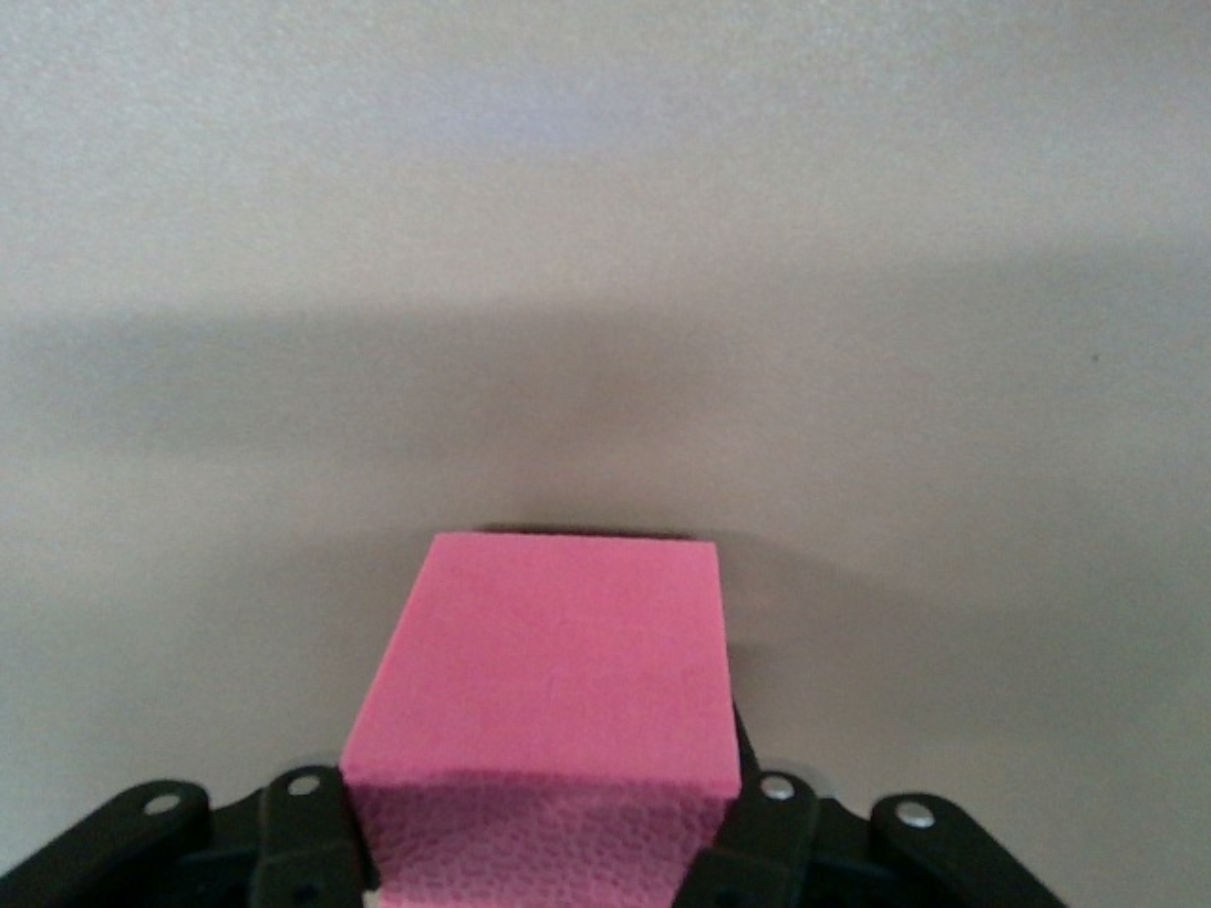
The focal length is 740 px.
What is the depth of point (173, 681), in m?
0.18
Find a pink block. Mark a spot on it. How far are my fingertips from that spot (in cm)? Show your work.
Where the fingertips would meet: at (565, 739), depth ≈ 16.4 cm
Pink block: at (540, 757), depth ≈ 10.8 cm
Ahead = object depth - fingertip depth = 10.8 - 16.4 = -5.6 cm
Right of the fingertips ≈ 0.0 cm
Down from the fingertips ≈ -1.9 cm
Straight-line distance = sqrt(ahead^2 + right^2 + down^2) = sqrt((-5.6)^2 + 0.0^2 + (-1.9)^2) = 5.9 cm
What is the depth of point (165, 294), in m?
0.15
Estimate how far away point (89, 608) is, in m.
0.17
